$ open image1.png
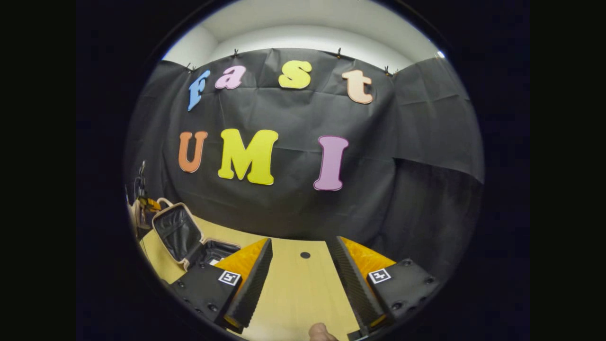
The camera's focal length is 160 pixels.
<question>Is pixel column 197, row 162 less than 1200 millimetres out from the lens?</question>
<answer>yes</answer>
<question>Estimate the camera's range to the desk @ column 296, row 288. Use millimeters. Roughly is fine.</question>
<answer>around 506 millimetres</answer>
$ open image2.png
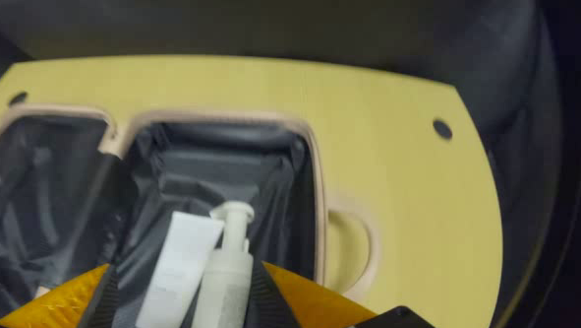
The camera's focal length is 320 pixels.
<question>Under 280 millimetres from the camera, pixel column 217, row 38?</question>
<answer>no</answer>
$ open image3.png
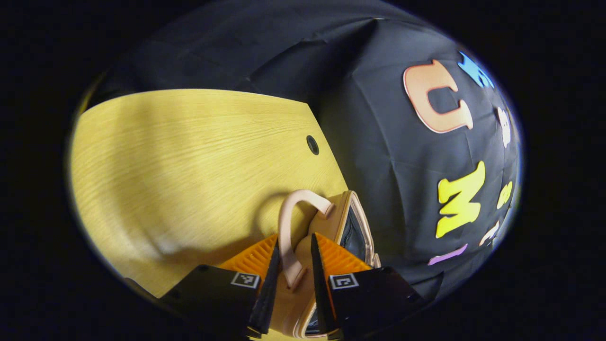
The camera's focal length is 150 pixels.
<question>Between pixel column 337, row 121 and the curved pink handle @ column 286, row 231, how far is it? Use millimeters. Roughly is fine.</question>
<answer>around 380 millimetres</answer>
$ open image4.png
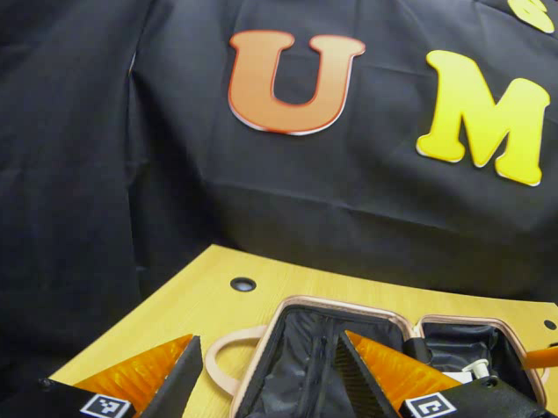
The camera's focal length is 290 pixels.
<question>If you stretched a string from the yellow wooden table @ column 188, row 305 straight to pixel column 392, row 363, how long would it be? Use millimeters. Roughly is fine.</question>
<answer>around 395 millimetres</answer>
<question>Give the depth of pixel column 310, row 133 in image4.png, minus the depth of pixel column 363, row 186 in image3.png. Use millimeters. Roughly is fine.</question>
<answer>90 millimetres</answer>
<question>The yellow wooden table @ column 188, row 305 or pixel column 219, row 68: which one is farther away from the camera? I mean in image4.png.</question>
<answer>pixel column 219, row 68</answer>
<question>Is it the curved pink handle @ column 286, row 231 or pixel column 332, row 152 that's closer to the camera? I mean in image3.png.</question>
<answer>the curved pink handle @ column 286, row 231</answer>
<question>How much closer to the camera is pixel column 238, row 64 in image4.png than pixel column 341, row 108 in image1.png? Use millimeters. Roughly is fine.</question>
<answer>195 millimetres</answer>
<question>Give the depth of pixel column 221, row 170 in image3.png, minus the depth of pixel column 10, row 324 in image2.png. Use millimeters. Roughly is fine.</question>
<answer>60 millimetres</answer>
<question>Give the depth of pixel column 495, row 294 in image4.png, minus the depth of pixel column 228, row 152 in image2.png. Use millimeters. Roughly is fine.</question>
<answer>159 millimetres</answer>
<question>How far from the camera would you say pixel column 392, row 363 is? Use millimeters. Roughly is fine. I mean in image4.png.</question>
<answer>around 103 millimetres</answer>
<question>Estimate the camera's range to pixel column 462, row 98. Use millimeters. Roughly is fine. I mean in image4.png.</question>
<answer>around 455 millimetres</answer>
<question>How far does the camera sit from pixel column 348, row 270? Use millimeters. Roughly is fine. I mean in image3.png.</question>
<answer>around 76 millimetres</answer>
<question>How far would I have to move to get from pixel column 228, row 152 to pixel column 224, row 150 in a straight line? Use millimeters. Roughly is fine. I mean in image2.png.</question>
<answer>around 6 millimetres</answer>
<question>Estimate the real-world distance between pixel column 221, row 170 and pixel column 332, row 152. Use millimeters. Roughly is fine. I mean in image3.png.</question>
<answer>around 381 millimetres</answer>
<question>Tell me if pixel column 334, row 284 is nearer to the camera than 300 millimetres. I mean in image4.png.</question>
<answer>no</answer>
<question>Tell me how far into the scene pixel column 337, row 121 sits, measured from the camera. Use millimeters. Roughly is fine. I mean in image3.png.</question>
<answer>around 405 millimetres</answer>
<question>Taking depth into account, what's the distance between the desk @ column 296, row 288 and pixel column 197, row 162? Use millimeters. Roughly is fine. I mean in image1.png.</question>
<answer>around 962 millimetres</answer>
